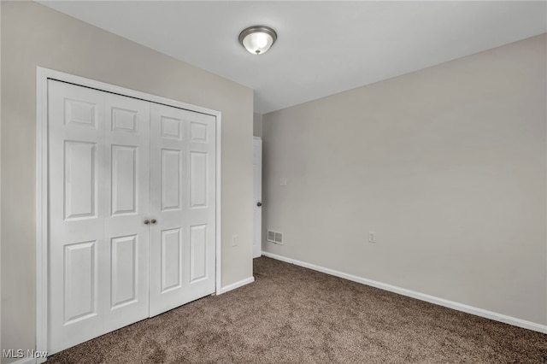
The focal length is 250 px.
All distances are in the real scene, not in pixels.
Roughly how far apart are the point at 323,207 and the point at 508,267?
1.98 meters

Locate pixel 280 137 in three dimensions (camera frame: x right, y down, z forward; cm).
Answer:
(12, -75, 416)

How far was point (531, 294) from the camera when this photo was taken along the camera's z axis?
214 cm

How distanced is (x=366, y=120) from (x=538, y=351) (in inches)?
100

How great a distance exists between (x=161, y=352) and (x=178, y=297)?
0.68 metres

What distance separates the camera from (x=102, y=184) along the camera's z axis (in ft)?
6.57

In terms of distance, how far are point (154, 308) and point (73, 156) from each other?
1.49 meters

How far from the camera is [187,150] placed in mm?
2564

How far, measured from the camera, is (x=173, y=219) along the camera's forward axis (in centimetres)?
247

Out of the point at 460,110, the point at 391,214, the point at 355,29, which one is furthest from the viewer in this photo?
the point at 391,214

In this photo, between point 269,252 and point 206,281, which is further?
point 269,252

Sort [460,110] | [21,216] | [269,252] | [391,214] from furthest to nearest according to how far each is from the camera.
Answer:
[269,252]
[391,214]
[460,110]
[21,216]

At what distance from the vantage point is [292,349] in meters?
1.88

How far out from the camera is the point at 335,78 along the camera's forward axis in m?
2.96

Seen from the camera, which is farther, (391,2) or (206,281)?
(206,281)

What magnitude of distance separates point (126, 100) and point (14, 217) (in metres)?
1.15

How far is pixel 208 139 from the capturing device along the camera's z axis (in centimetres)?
275

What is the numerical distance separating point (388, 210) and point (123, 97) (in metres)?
2.97

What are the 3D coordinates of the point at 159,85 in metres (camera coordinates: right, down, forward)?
(-1.07, -0.91, 2.35)

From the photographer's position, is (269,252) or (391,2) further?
(269,252)

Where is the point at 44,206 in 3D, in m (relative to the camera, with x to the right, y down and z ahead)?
(-1.59, 0.17, 1.73)

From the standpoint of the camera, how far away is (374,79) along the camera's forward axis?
3010 millimetres

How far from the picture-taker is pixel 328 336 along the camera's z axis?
6.73 feet
